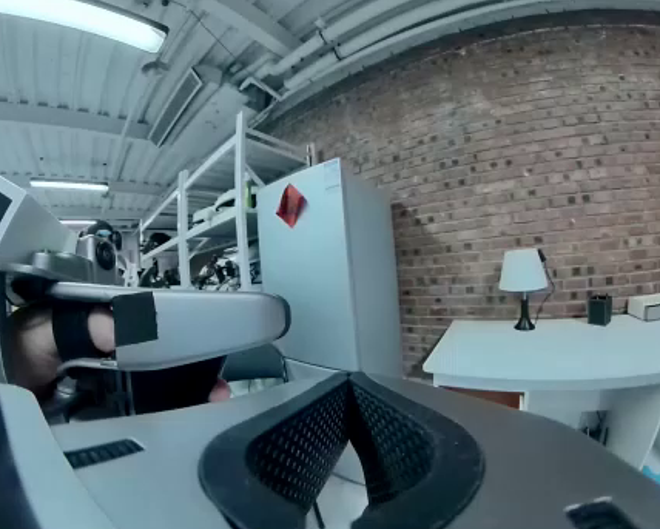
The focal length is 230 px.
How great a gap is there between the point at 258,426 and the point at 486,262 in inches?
50.84

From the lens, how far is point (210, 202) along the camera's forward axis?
2.052 metres

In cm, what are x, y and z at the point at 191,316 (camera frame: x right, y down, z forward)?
(-5.4, 2.0, 8.4)

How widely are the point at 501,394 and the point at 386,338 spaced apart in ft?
1.965

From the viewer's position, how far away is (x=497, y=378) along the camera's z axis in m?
0.580

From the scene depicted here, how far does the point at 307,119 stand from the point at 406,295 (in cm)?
156.2

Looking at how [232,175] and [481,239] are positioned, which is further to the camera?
[232,175]

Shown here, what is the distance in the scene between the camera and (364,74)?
1.380m

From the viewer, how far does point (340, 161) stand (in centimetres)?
85.4

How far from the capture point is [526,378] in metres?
0.527

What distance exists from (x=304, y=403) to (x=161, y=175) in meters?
4.201

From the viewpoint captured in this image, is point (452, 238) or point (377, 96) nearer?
point (452, 238)

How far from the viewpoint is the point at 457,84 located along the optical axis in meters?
1.027

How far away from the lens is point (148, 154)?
2.645m

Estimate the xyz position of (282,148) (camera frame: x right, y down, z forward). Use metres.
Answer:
(-0.315, -0.743, 1.406)

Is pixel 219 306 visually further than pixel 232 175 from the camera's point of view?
No

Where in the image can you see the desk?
(591, 347)

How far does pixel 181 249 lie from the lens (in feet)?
5.587
